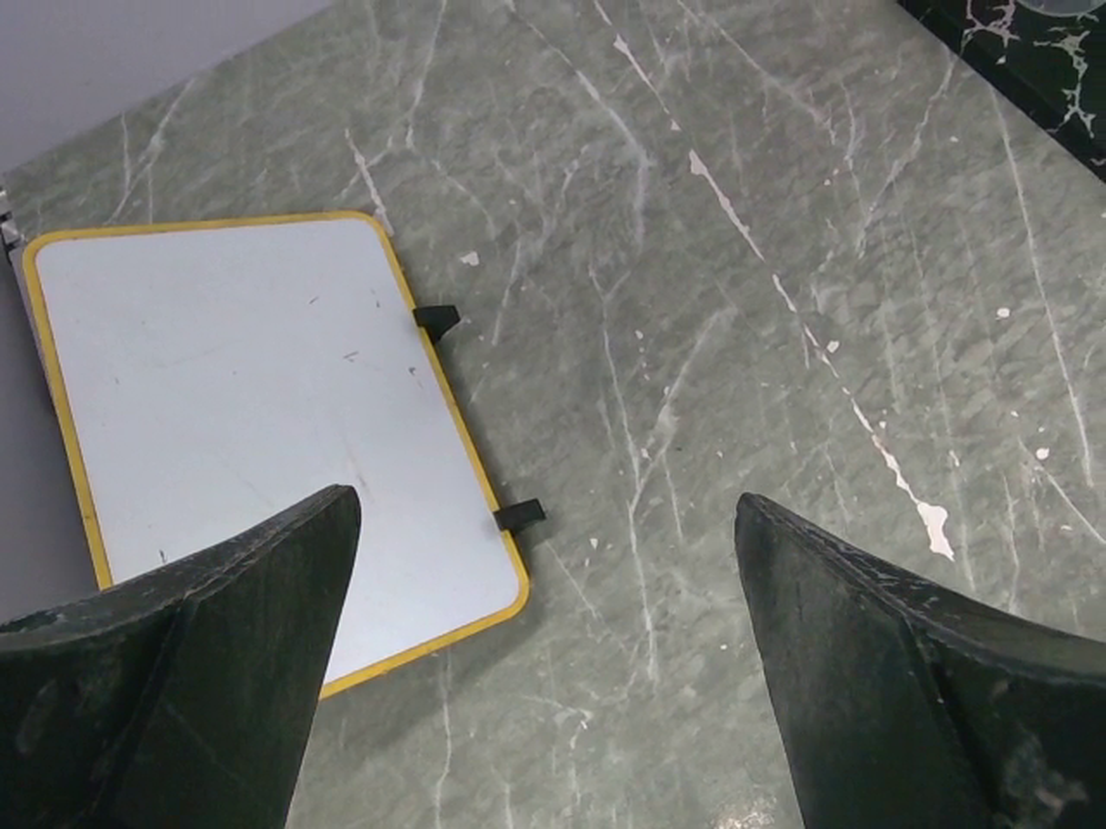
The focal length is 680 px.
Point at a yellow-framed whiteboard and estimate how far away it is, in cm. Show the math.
Location: (260, 415)
Edge pixels: (79, 493), (454, 398)
Size in pixels = sqrt((454 - 79)^2 + (493 - 398)^2) = 387 px
Actual size: about 21.0 cm
Depth = focal length * actual size / size in pixels = 680 * 21.0 / 387 = 36.9 cm
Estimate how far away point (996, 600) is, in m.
0.404
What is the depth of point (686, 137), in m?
0.495
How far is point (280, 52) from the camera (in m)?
0.555
